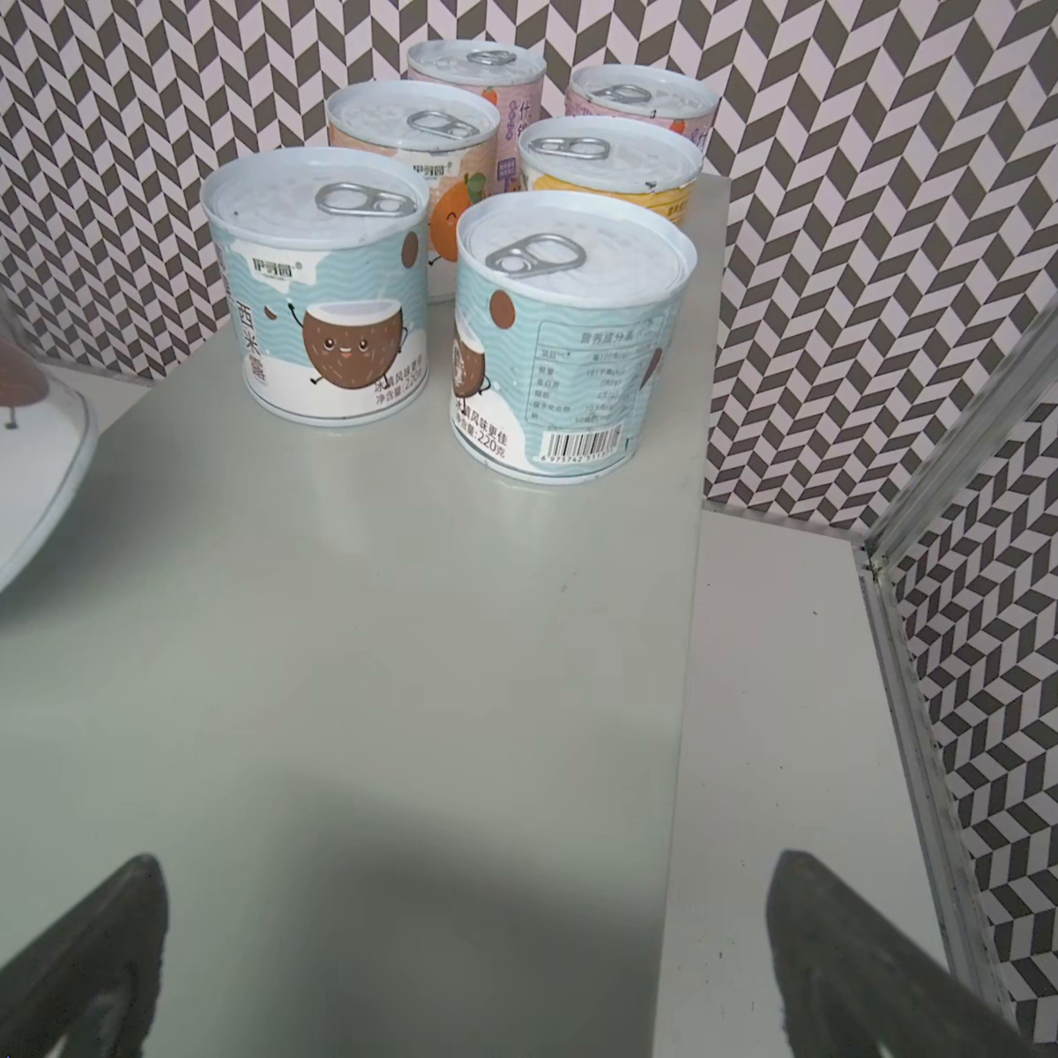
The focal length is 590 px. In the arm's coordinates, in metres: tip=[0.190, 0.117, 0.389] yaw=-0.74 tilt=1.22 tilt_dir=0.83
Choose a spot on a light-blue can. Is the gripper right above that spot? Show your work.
Light-blue can: pixel (575, 266)
Going straight down, the gripper lands at: (451, 950)
Offset right in the picture ~ 0.038 m
Offset up in the picture ~ 0.153 m
Picture right, in the arm's axes = (cos(yaw), sin(yaw)) = (cos(-0.74), sin(-0.74)) = (0.738, -0.674)
Picture up, in the arm's axes = (-sin(yaw), cos(yaw)) = (0.674, 0.738)
Move = offset right * picture right + offset up * picture up = 0.038 * (0.738, -0.674) + 0.153 * (0.674, 0.738) = (0.131, 0.087) m
New position = tip + move = (0.190, 0.117) + (0.131, 0.087) = (0.321, 0.204) m
Length of the move = sqrt(0.131**2 + 0.087**2) = 0.157 m
Lined up (within 0.02 m)? 0.157 >= 0.02, so no
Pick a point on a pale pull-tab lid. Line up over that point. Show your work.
Pale pull-tab lid: pixel (516, 262)
Going straight down, the gripper lands at: (451, 950)
Offset right in the picture ~ 0.021 m
Offset up in the picture ~ 0.155 m
Picture right, in the arm's axes = (cos(yaw), sin(yaw)) = (cos(-0.74), sin(-0.74)) = (0.738, -0.674)
Picture up, in the arm's axes = (-sin(yaw), cos(yaw)) = (0.674, 0.738)
Move = offset right * picture right + offset up * picture up = 0.021 * (0.738, -0.674) + 0.155 * (0.674, 0.738) = (0.120, 0.100) m
New position = tip + move = (0.190, 0.117) + (0.120, 0.100) = (0.310, 0.217) m
Length of the move = sqrt(0.120**2 + 0.100**2) = 0.156 m
Lined up already (within 0.02 m)? 0.156 >= 0.02, so no
